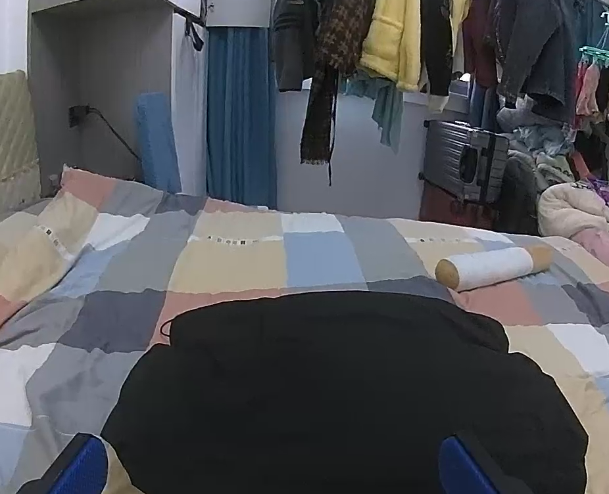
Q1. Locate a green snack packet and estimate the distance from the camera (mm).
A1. There isn't a green snack packet in this view.

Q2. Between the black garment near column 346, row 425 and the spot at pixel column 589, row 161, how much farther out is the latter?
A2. 1602 millimeters

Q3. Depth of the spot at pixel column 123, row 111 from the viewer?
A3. 1547 millimeters

